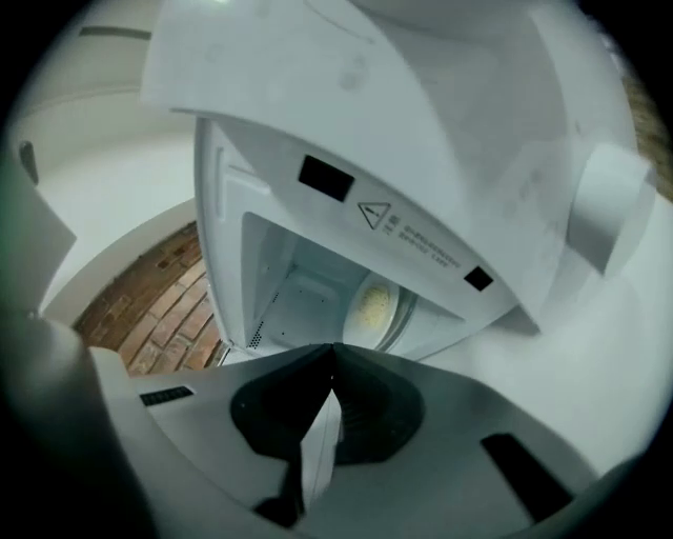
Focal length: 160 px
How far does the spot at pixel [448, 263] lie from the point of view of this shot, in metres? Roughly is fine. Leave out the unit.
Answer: 0.08
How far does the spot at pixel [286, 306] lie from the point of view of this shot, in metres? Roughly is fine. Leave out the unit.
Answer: 0.36
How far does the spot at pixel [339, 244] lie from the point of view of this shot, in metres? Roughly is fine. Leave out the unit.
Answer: 0.09
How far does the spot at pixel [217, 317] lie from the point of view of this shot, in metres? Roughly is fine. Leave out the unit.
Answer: 0.18
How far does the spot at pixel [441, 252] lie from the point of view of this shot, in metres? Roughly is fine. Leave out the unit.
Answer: 0.08
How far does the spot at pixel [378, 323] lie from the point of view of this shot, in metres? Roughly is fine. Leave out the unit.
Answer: 0.22
